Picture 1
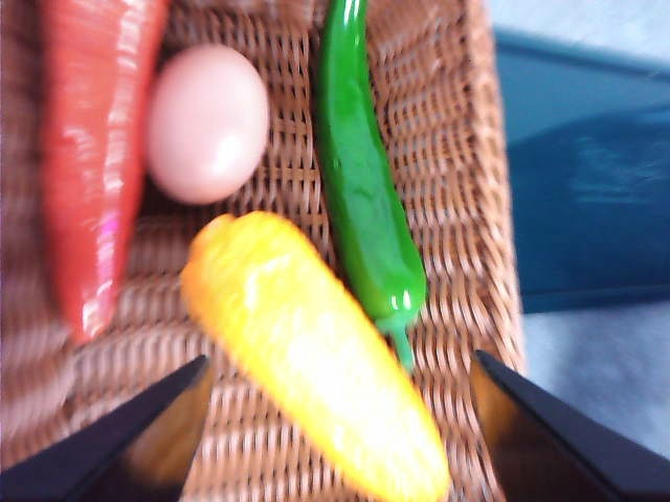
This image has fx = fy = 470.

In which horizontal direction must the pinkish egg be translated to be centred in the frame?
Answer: right
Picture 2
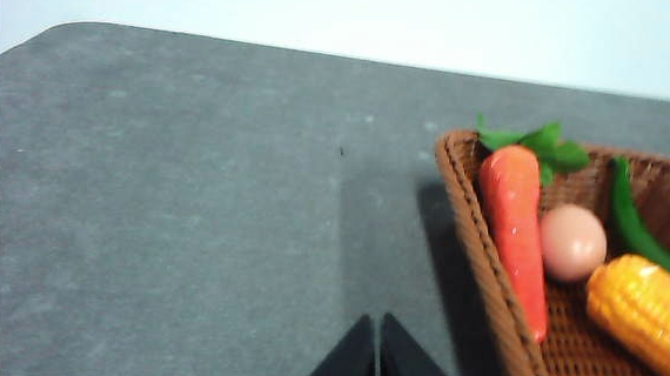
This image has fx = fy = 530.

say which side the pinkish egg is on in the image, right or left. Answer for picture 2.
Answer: right
